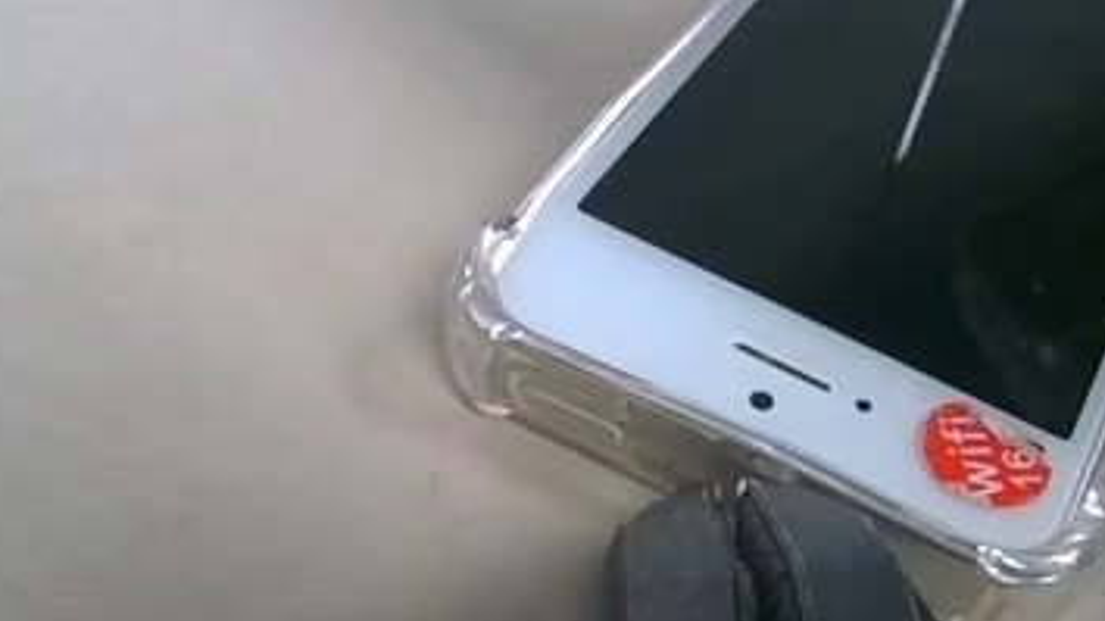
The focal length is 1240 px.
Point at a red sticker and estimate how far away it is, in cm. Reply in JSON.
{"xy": [978, 463], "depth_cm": 10.3}
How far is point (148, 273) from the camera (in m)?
0.11
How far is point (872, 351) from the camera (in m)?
0.11
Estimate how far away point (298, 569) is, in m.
0.10
